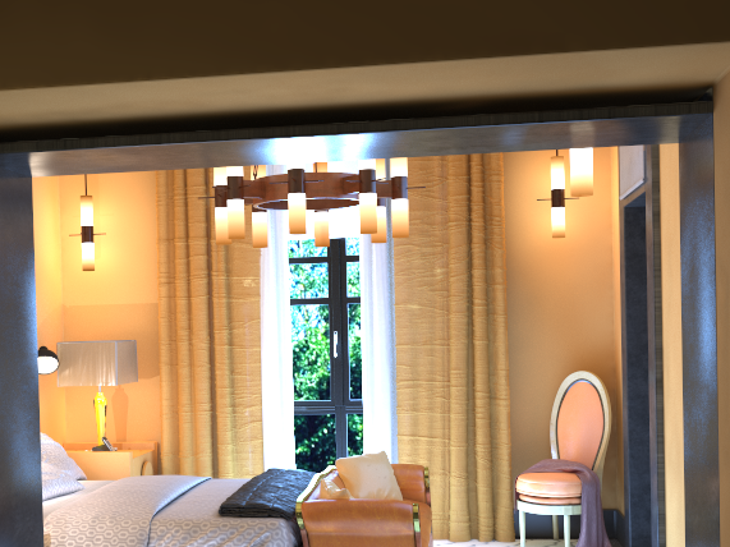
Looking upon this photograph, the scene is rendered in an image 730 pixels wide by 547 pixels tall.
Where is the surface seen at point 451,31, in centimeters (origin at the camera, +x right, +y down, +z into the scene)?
(23, -65, 316)

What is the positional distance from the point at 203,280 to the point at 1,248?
378cm

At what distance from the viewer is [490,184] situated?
25.5 feet

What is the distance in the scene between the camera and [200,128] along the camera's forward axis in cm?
402

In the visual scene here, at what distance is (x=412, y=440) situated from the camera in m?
7.76

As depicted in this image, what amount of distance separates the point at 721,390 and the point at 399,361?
4344 millimetres

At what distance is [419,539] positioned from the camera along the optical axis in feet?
18.3

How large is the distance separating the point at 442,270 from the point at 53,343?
2.81m

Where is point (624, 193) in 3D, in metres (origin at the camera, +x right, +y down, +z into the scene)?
(1.51, -0.46, 6.85)

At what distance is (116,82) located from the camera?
3.25 m

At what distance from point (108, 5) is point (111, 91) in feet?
0.80

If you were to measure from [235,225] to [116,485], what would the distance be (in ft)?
5.65

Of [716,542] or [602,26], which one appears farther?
[716,542]

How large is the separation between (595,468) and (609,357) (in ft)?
2.64

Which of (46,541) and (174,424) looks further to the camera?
(174,424)

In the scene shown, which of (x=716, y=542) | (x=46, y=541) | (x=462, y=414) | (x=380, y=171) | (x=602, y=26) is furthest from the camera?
(x=462, y=414)

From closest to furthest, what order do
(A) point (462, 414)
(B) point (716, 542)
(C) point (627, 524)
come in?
(B) point (716, 542) → (C) point (627, 524) → (A) point (462, 414)

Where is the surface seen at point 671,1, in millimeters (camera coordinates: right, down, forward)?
(798, -707, 3118)

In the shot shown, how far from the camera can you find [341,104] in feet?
12.1

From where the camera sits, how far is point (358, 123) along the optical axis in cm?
373

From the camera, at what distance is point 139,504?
5.83 meters

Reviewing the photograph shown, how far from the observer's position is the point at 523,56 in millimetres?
3156
